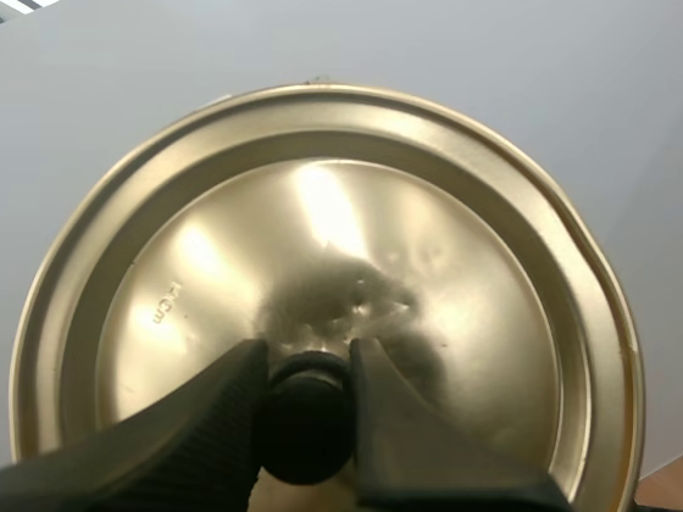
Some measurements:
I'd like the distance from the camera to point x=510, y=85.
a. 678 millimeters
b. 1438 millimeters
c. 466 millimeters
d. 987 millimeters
c. 466 millimeters
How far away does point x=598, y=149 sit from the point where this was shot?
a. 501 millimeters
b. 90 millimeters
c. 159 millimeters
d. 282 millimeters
a. 501 millimeters
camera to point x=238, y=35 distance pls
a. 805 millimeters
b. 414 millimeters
b. 414 millimeters
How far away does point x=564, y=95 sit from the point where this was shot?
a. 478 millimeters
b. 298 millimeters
a. 478 millimeters
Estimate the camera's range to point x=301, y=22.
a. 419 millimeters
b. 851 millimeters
a. 419 millimeters
